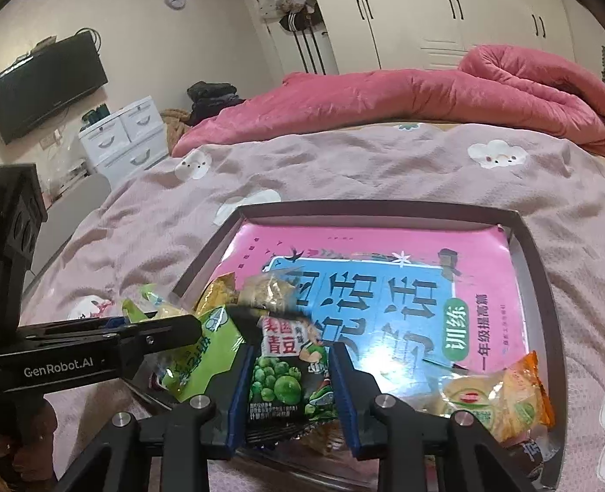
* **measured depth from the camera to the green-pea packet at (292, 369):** 4.2 inches
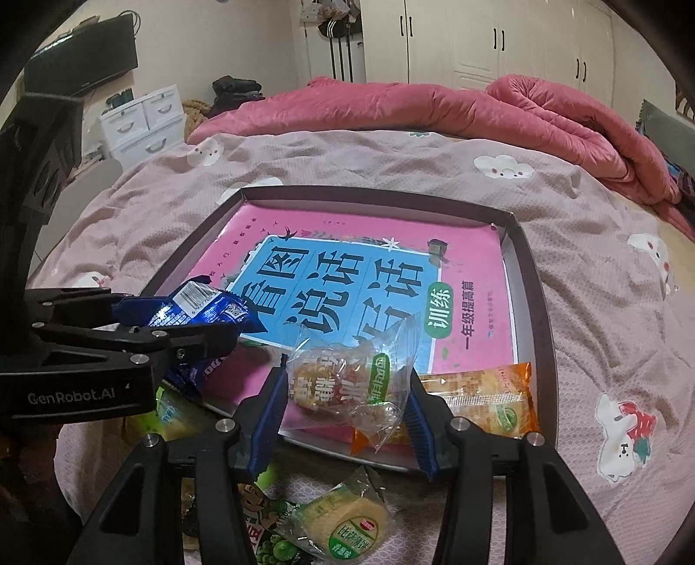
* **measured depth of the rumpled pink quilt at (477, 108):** 17.4 inches
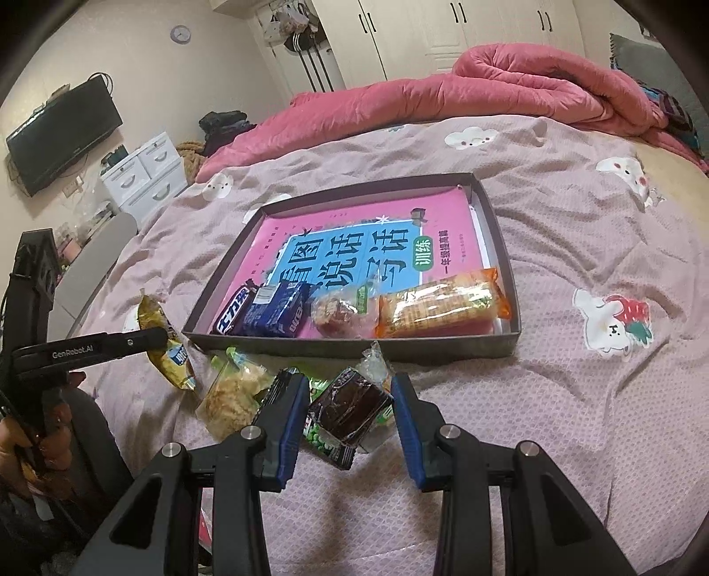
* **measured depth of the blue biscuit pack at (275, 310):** 8.8 inches
